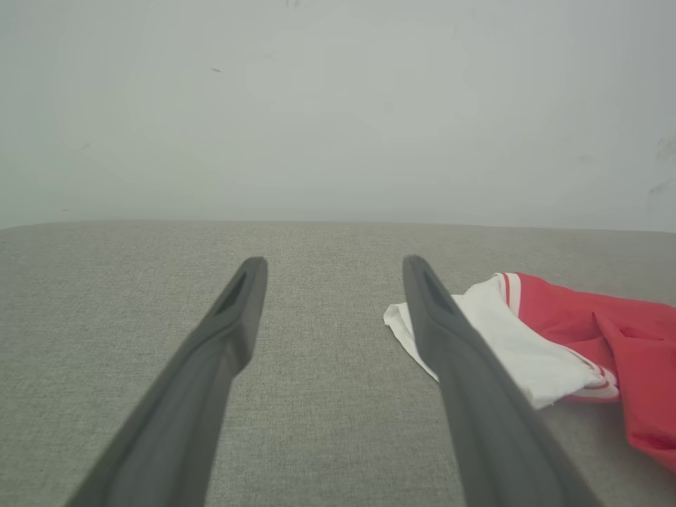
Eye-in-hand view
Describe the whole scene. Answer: Two grey gripper fingers reach over a flat surface covered in grey, fabric-like material, with a plain pale wall behind it. A crumpled red and white piece of cloth, which looks like a garment, lies on the right side and runs out of the frame.
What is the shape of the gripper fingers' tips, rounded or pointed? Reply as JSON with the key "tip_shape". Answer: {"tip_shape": "rounded"}
Please report the distance between the lens and the garment at (636, 366). Tell me briefly. Answer: Depth: 0.195 m.
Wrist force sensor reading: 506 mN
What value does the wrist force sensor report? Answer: The wrist force sensor reports 506 mN.
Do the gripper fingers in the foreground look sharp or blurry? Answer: The gripper fingers look soft and slightly blurry.
